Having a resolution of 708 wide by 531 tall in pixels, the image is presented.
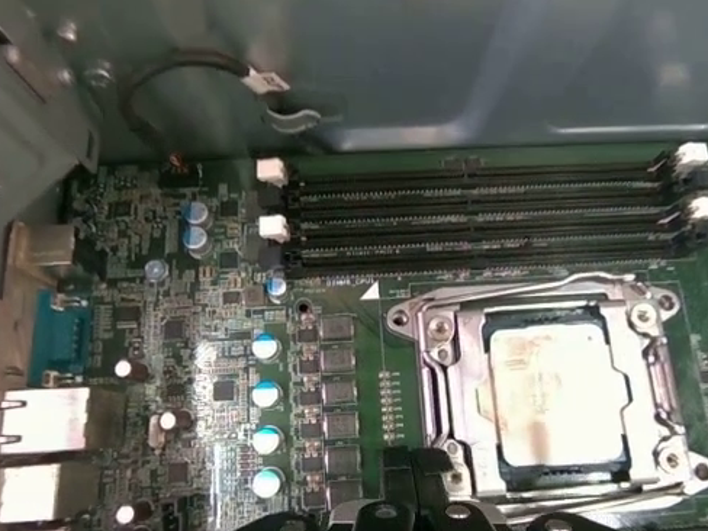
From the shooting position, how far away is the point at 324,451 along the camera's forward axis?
0.18 meters

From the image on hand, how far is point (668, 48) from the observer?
16.3 centimetres

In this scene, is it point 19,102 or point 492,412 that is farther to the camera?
point 492,412

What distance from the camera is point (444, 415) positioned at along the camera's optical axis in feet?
0.60

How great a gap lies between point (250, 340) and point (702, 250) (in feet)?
0.54

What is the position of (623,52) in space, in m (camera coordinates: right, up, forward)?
(0.079, 0.062, 0.164)

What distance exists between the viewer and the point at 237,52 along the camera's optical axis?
0.528 feet

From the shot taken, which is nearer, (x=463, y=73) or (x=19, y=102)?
(x=19, y=102)

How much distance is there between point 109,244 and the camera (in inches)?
7.93

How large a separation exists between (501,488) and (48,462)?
12.9 centimetres

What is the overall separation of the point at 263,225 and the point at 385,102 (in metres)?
0.06

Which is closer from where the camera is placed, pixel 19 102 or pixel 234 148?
pixel 19 102

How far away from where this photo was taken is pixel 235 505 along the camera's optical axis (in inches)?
7.05

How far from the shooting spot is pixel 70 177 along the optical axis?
0.21m

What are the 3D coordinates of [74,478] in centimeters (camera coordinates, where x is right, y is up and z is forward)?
(-7.8, -6.0, 16.4)

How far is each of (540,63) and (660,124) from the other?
2.79 inches

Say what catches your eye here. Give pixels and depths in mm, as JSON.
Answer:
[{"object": "green motherboard", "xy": [205, 335], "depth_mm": 193}, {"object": "silver cpu cover", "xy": [451, 372], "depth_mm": 185}]

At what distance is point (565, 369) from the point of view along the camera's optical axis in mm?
183
